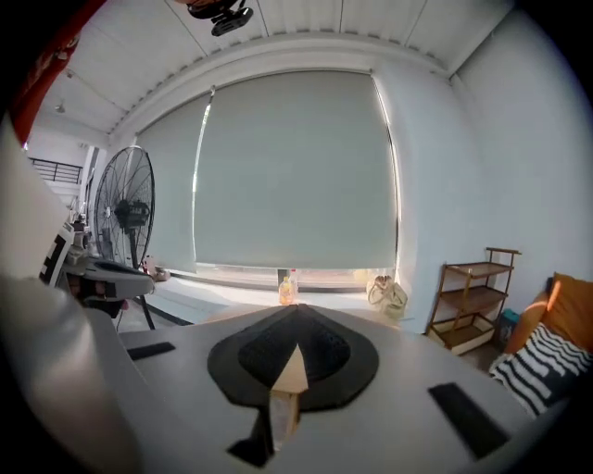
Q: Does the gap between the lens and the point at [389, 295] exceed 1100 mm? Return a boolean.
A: false
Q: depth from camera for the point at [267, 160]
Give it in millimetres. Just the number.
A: 1009
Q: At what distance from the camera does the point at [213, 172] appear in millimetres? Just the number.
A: 1054
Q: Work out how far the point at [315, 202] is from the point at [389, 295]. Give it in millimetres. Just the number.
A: 827
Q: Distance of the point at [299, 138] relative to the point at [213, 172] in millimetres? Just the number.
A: 796
